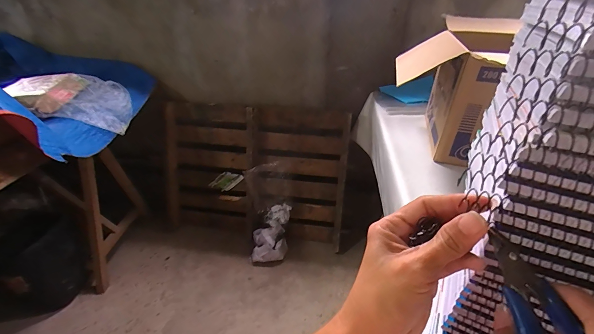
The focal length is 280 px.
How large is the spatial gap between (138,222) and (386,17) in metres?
1.54

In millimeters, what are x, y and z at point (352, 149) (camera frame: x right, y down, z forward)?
(275, -87, 1407)

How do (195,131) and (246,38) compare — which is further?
(195,131)

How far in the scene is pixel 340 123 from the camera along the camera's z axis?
143.7 centimetres

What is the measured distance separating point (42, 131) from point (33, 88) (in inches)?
15.38

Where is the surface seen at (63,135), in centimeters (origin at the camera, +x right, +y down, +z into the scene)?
(-74.8, -10.1, 90.9)

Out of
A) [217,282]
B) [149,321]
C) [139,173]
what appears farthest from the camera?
[139,173]

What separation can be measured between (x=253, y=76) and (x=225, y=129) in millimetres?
304

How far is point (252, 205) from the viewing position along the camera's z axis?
58.39 inches

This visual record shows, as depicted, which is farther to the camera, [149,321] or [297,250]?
[297,250]

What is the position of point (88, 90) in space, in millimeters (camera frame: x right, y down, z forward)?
(-805, -297, 1100)

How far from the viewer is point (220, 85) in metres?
1.39

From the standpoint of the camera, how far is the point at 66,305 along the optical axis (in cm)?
121.6

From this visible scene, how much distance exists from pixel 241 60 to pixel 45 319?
1.37m

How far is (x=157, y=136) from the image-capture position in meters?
1.50

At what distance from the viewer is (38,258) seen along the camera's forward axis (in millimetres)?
1138

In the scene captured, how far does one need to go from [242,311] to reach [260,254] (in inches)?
10.46

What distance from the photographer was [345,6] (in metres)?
1.15

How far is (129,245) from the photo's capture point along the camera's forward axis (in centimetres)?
142.9

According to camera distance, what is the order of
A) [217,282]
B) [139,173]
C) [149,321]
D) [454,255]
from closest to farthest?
1. [454,255]
2. [149,321]
3. [217,282]
4. [139,173]

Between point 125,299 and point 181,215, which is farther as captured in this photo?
point 181,215

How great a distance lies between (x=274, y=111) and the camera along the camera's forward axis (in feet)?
4.56

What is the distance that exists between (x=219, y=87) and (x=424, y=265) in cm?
137.8
